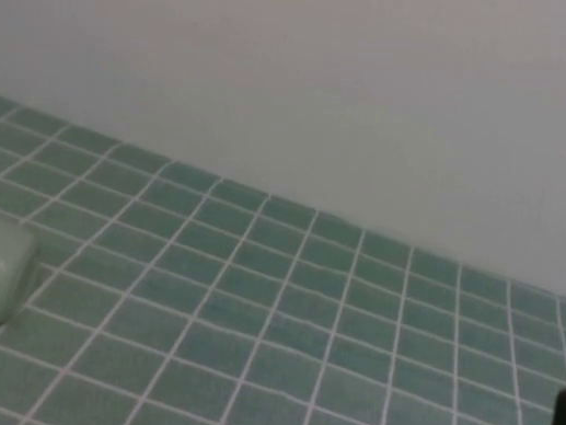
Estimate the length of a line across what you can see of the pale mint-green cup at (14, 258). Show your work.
Physical size ~ 5.5 cm
Edges: (14, 224), (14, 311)
Size in pixels = 311 - 224 = 87 px
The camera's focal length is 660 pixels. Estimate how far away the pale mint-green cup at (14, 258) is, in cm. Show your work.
Distance = focal length * physical size / size in pixels = 660 * 5.5 / 87 = 41.7 cm
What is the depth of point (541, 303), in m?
0.623
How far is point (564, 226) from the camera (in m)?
0.603
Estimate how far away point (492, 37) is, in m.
0.525
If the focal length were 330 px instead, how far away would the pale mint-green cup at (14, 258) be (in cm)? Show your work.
Distance = focal length * physical size / size in pixels = 330 * 5.5 / 87 = 20.9 cm
